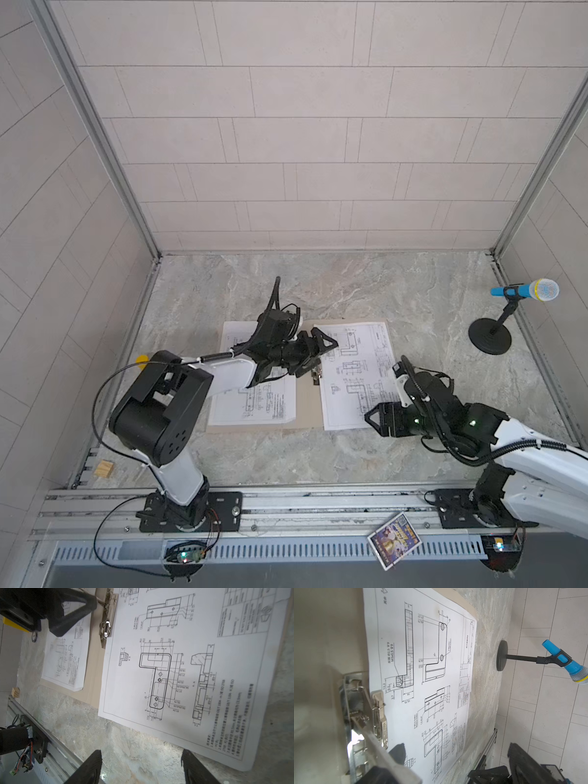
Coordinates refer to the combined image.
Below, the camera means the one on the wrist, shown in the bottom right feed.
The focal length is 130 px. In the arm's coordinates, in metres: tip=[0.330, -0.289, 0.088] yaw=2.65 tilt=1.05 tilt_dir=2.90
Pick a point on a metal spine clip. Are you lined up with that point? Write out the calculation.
Metal spine clip: pixel (375, 714)
Spot straight below the gripper: (393, 719)
Error right in the image ≈ -0.015 m
Error up in the image ≈ 0.015 m
Image right, in the arm's axes = (cos(yaw), sin(yaw)) = (cos(2.65), sin(2.65)) = (-0.882, 0.472)
Image up, in the arm's axes = (-sin(yaw), cos(yaw)) = (-0.472, -0.882)
Move = error right × image right + error up × image up = -0.015 × (-0.882, 0.472) + 0.015 × (-0.472, -0.882) = (0.006, -0.020) m
Target = tip + move = (0.330, -0.289) + (0.006, -0.020) = (0.336, -0.309) m
Length of the move = √(0.006² + (-0.020)²) = 0.021 m
Lined up (within 0.02 m)? 0.021 ≥ 0.02, so no
